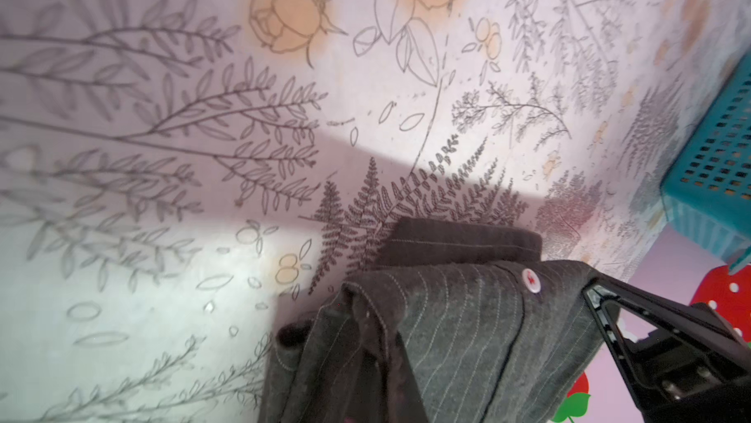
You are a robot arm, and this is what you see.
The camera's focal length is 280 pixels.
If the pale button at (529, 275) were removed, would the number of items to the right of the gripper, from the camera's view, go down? yes
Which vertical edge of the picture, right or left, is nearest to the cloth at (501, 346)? right
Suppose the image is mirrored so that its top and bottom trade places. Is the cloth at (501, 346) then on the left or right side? right
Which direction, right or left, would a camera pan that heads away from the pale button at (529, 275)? left
